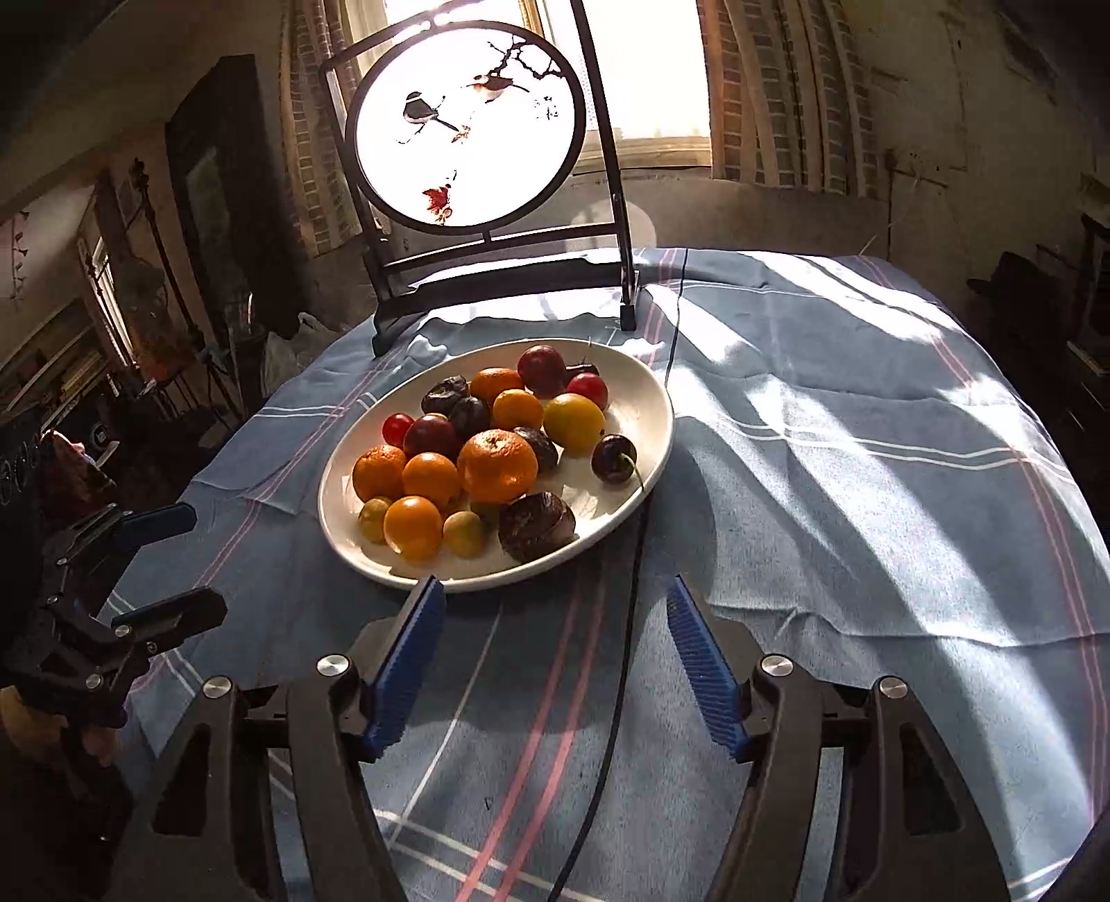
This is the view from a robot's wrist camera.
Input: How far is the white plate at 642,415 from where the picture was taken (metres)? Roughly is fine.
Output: 0.29 metres
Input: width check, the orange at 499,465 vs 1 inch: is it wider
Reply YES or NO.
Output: YES
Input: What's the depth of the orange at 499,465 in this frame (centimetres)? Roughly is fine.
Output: 24 centimetres
